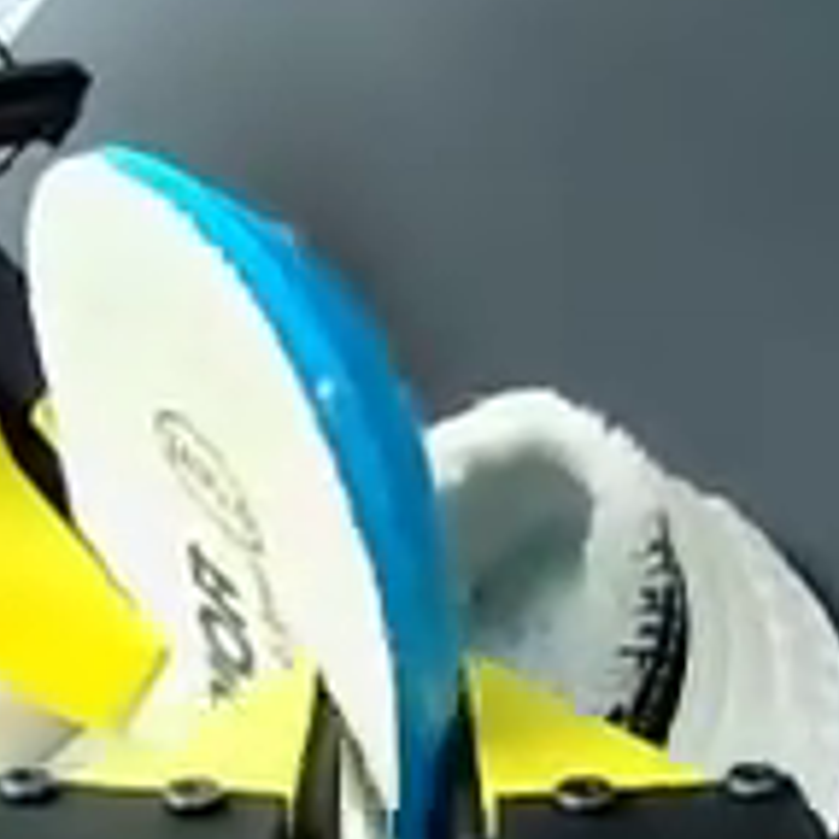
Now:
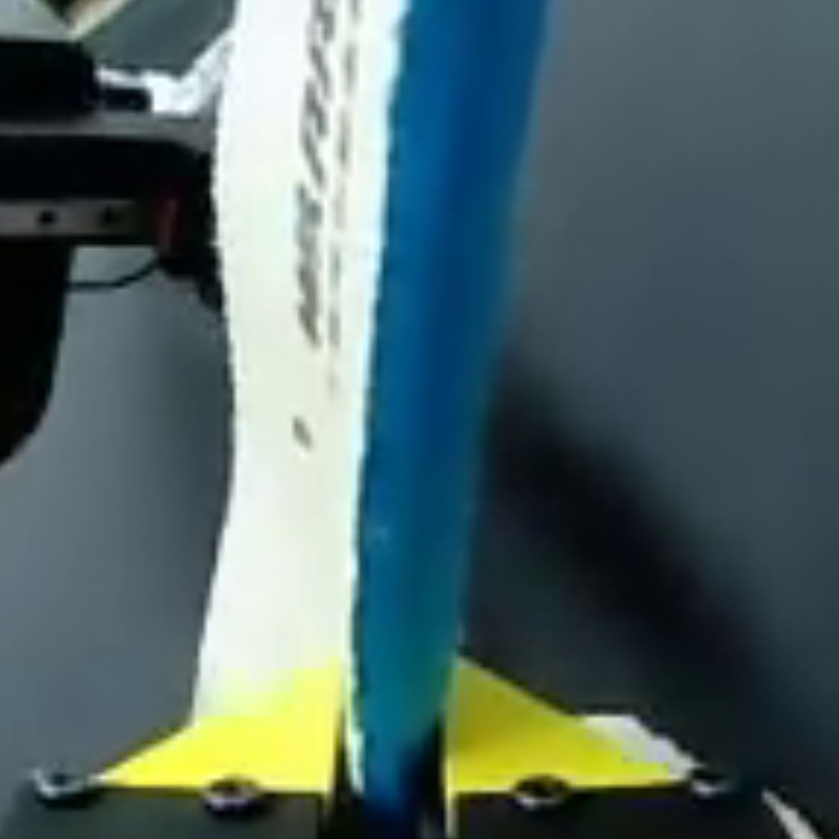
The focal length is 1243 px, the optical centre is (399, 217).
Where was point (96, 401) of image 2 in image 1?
out of view
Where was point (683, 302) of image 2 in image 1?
out of view
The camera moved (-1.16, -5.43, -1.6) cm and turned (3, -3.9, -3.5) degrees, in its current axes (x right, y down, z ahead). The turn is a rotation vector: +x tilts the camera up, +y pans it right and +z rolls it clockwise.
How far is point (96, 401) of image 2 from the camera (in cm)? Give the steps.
In image 1: out of view, so can't triangulate
Depth by eye ≈ 51.9 cm
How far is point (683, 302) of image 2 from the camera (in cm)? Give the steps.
In image 1: out of view, so can't triangulate
Depth by eye ≈ 29.6 cm
